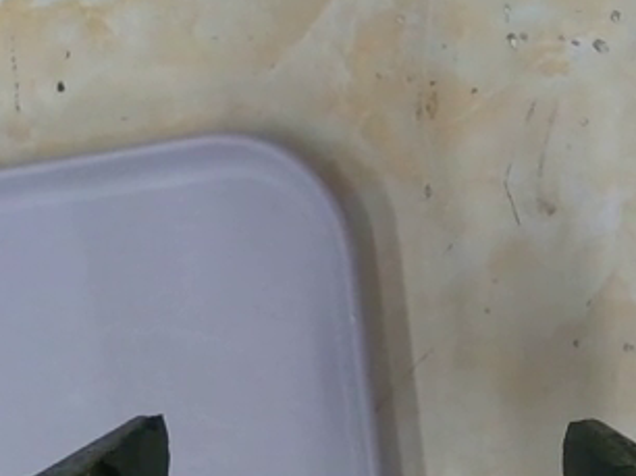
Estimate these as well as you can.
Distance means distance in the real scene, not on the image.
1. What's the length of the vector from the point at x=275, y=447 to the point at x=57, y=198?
9.4 centimeters
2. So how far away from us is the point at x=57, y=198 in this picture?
24.0 centimeters
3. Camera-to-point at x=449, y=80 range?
20.8 centimeters
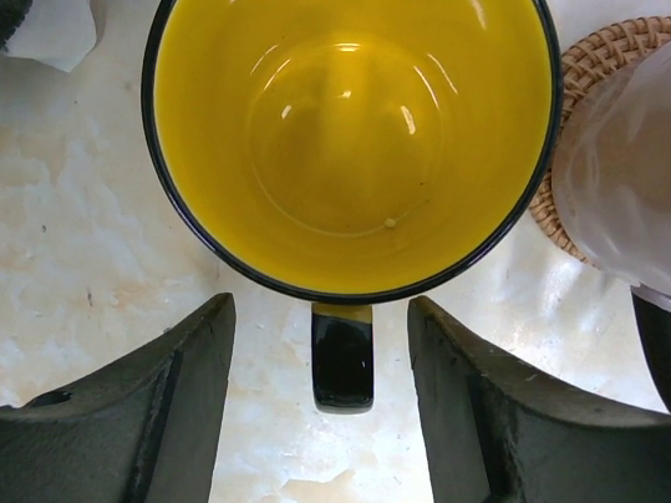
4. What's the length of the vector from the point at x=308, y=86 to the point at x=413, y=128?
4.1 centimeters
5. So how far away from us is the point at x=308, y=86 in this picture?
17.5 centimeters
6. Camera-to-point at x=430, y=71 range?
15.6 centimeters
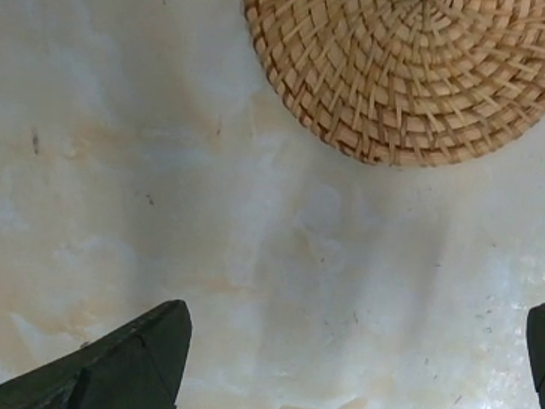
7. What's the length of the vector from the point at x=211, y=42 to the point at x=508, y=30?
8.9 centimeters
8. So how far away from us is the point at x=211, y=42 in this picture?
18.4 centimeters
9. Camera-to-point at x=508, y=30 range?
17.0 centimeters
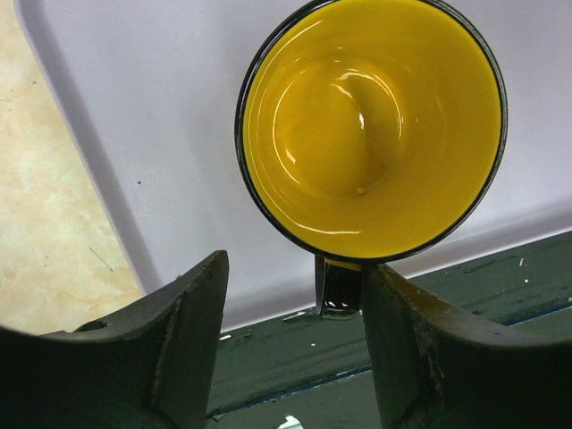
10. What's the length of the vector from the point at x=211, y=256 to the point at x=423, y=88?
10.1 centimeters
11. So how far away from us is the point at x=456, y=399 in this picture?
6.2 centimeters
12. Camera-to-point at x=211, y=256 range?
13.7 centimeters
